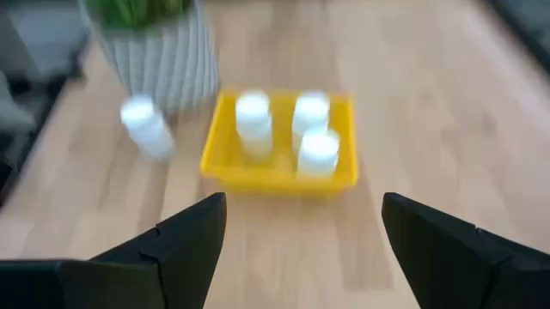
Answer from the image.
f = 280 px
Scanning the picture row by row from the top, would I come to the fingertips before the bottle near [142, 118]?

No.

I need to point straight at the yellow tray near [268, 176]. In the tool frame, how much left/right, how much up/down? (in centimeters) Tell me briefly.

Shift 1.8 cm left and 5.7 cm down.

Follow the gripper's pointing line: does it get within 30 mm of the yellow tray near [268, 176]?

No.

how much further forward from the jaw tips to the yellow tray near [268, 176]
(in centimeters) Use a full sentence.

The along-axis distance from the fingertips to the yellow tray near [268, 176] works out to 14.8 cm.

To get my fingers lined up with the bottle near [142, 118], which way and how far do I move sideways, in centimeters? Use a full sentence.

In the left-right direction, the bottle near [142, 118] is displaced from the claw by 15.0 cm left.

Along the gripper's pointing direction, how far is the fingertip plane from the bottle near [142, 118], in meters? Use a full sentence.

Only counting the approach direction, the bottle near [142, 118] is forward of the fingertip plane by 0.188 m.

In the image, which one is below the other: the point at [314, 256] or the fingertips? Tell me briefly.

In the image, the point at [314, 256] is below the fingertips.

